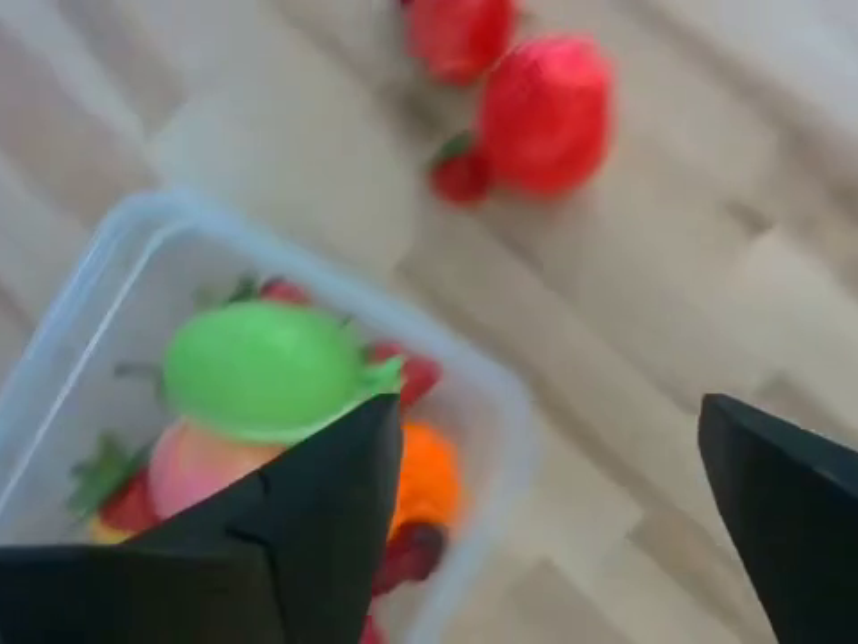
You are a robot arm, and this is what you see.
### Should you shift left or right to be lined up with the red strawberry at pixel [462, 169]?
Left

### How far is the red strawberry at pixel [462, 169] in front of your fingers, counting only the direction they point?
Approx. 0.160 m

### How far am I from the glossy red fruit at pixel [547, 92], measured at the fingertips?
Approx. 0.146 m

